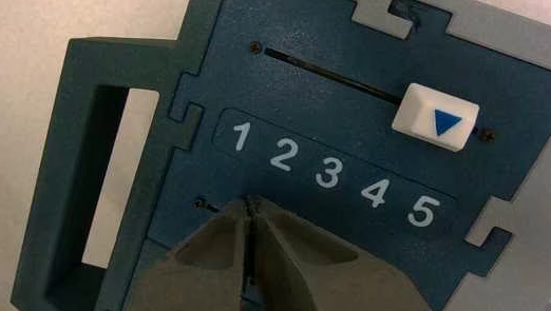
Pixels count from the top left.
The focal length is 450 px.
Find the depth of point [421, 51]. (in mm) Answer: Its depth is about 129 millimeters.
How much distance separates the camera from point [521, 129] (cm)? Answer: Around 13.2 centimeters.
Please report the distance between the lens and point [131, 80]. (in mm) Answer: I'd say 144 millimeters.
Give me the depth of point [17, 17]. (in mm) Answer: Somewhere near 236 millimeters.
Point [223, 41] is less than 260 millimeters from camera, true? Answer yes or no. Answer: yes
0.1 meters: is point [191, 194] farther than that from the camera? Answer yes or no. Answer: yes
